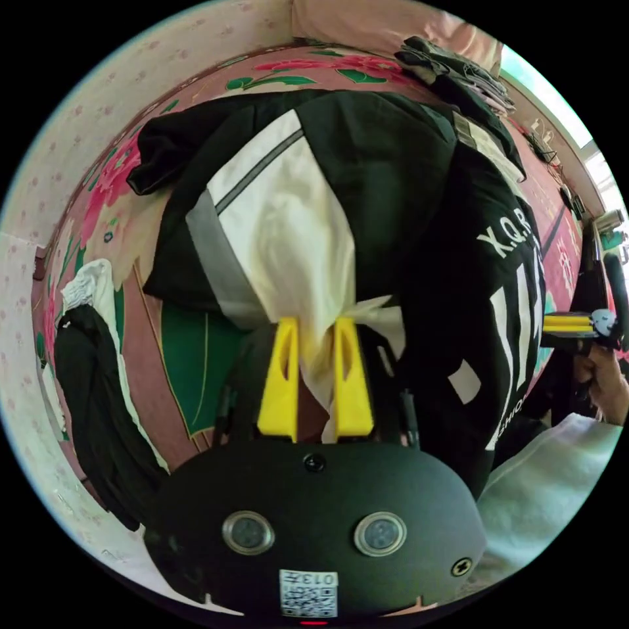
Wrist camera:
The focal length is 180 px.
I want to know how far the surface at [233, 345] is from the camera. -> 0.190m
How far is the surface at [211, 408] located from the surface at [177, 382]? -> 0.060m
The surface at [177, 382] — depth? -> 0.191m
Depth reading at the surface at [231, 352]? -> 0.189m
The surface at [198, 408] and the surface at [210, 336]: distance? -> 0.095m
